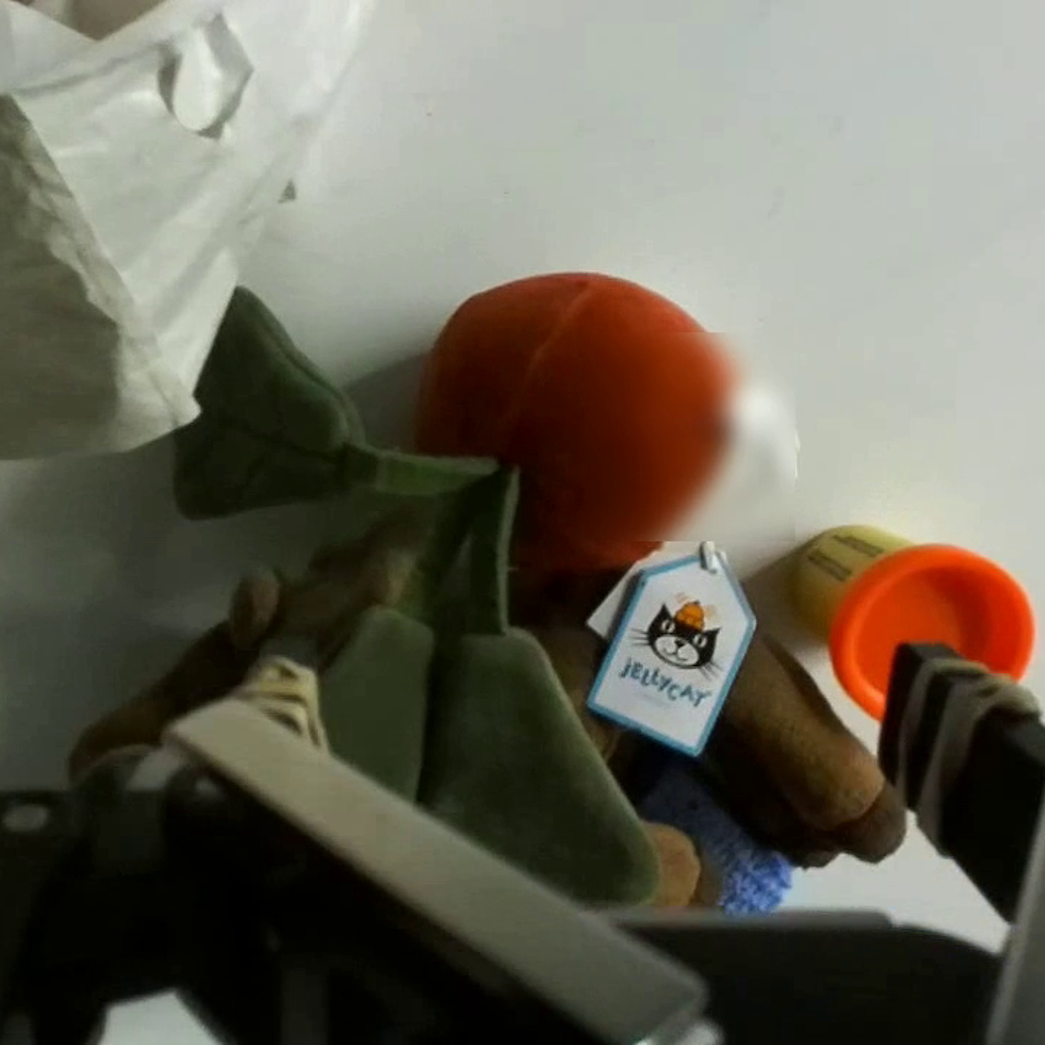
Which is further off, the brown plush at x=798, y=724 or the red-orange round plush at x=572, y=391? My answer is the brown plush.
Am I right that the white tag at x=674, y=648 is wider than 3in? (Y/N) N
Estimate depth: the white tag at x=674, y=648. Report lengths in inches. The camera is 11.3in from the white tag at x=674, y=648.
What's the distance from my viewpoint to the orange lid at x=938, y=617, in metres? About 0.286m.
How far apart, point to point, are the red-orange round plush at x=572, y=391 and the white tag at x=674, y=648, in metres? That's roughly 0.080m.
